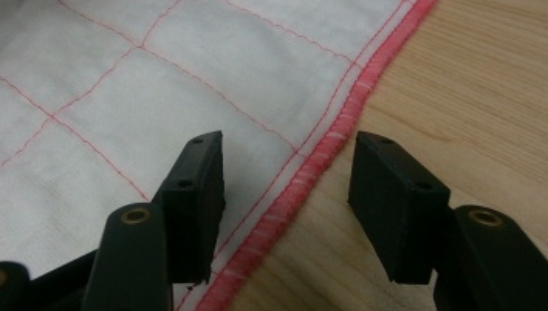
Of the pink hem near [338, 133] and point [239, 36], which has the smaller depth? the pink hem near [338, 133]
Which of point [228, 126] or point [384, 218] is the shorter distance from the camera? point [384, 218]
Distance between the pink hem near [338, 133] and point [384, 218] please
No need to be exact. 5 centimetres
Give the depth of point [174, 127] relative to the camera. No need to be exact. 12 centimetres
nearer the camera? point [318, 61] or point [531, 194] point [531, 194]
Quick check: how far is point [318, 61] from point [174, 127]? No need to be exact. 6 centimetres
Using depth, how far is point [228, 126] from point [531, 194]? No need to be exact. 10 centimetres
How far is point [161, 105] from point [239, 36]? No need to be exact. 5 centimetres
